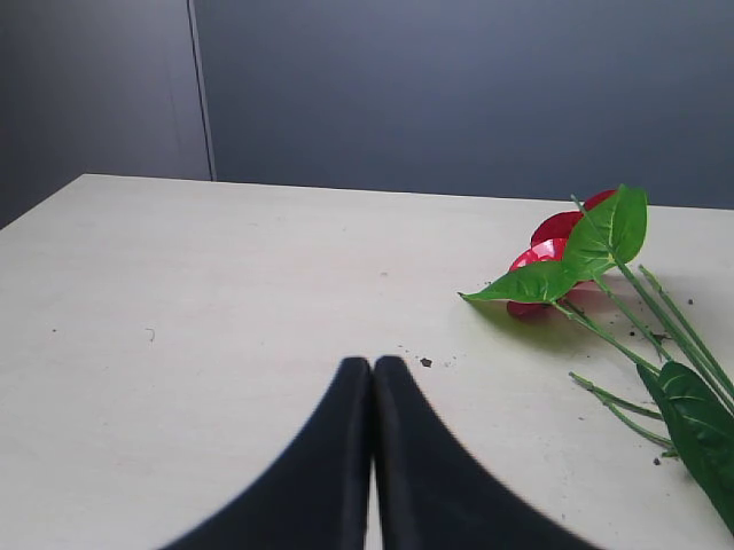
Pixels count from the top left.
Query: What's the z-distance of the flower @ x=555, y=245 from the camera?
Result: 478 mm
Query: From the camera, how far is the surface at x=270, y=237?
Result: 592 mm
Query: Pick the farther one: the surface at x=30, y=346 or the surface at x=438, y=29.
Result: the surface at x=438, y=29
